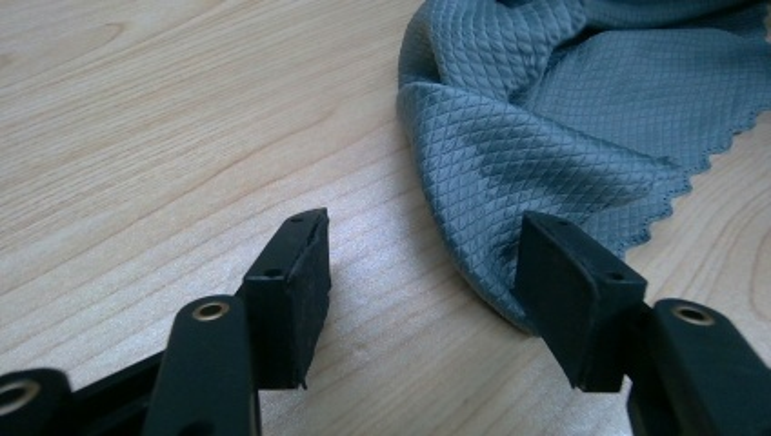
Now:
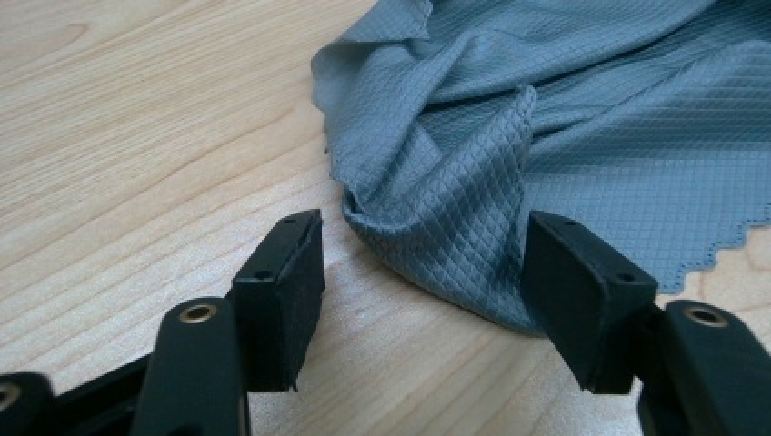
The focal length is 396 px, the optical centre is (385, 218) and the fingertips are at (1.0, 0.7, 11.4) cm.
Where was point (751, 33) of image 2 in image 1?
out of view
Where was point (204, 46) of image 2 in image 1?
[243, 46]
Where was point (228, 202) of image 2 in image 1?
[275, 204]
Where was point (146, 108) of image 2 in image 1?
[188, 107]
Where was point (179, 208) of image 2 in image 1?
[226, 208]
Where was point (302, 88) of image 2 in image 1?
[343, 90]
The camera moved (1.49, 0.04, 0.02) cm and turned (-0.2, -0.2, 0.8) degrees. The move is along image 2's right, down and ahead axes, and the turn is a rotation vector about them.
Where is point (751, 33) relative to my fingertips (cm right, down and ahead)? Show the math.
Match in image 1: out of view, so can't triangulate
Estimated depth: about 16.1 cm
Right of the camera = (x - centre x) * depth / focal length = (751 - 385) * 16.1 / 396 = 14.9 cm
Down from the camera = (y - centre y) * depth / focal length = (33 - 218) * 16.1 / 396 = -7.5 cm
From the fingertips = (right, down, depth) - fingertips = (14.9, -7.5, 16.1) - (1.0, 0.7, 11.4) = (13.9, -8.2, 4.7) cm
Between the fingers? no
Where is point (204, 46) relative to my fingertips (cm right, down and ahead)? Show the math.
Match in image 1: (243, 46)
Lens distortion: small
With the camera's turn undone = (243, 46) rotated by (0.2, 0.2, -0.8) degrees = (242, 47)
Parallax in x = 242 - 204 = 38 px
Pixels from centre = 242 - 385 = -143 px
Depth = (focal length * move right - pixels from centre * move ahead) / parallax = (396 * 1.49 - (-143) * 0.02) / 38 = (590.04 - (-2.86)) / 38 = 592.9 / 38 = 15.6 cm
Right of the camera = (x - centre x) * depth / focal length = (204 - 385) * 15.6 / 396 = -7.1 cm
Down from the camera = (y - centre y) * depth / focal length = (46 - 218) * 15.6 / 396 = -6.8 cm
From the fingertips = (right, down, depth) - fingertips = (-7.1, -6.8, 15.6) - (1.0, 0.7, 11.4) = (-8.1, -7.5, 4.2) cm
Between the fingers? no
